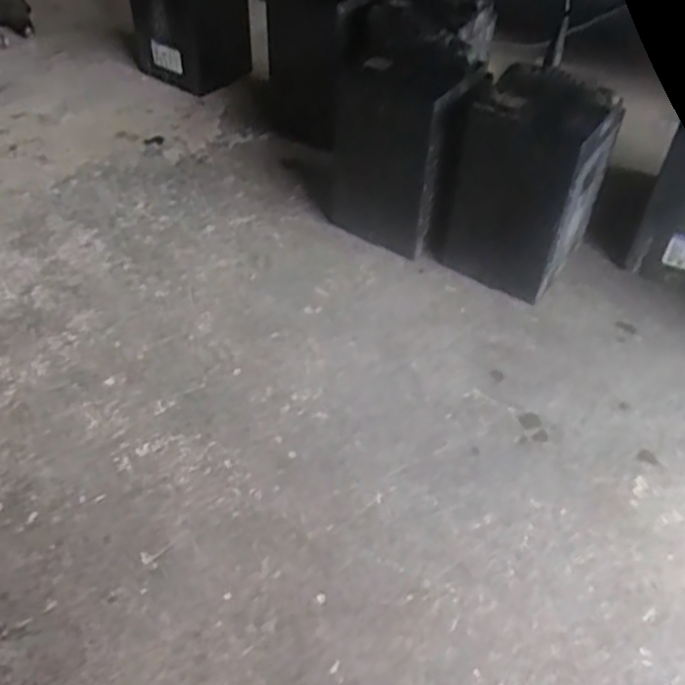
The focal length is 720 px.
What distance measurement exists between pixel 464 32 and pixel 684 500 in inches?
28.81

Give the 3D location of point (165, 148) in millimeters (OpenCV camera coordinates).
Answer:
(-312, -343, 1279)

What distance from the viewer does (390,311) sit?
101.1 centimetres

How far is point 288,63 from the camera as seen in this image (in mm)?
1318

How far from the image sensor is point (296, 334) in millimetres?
985

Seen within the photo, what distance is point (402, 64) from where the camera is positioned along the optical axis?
3.297 feet

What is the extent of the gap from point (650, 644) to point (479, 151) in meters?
0.607

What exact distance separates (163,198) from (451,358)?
1.792 feet

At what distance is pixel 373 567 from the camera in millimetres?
750

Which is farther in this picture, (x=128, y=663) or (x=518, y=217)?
(x=518, y=217)

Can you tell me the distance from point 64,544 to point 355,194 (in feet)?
2.192

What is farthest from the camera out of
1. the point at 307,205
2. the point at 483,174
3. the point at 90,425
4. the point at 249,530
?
the point at 307,205

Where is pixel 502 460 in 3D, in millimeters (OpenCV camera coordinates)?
(187, 138, 845)

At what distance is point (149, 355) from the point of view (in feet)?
3.111

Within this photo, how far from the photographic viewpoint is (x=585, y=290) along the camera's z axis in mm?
1066

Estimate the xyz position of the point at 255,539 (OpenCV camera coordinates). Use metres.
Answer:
(-0.092, 0.209, 0.769)

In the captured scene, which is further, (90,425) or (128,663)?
(90,425)

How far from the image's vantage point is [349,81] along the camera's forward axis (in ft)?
3.474

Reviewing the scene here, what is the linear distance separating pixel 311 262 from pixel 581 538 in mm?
550

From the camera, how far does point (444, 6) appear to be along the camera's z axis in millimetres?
1119

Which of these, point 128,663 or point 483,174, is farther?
point 483,174

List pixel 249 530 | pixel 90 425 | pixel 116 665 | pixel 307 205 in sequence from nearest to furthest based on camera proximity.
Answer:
pixel 116 665
pixel 249 530
pixel 90 425
pixel 307 205

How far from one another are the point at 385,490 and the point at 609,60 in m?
1.099
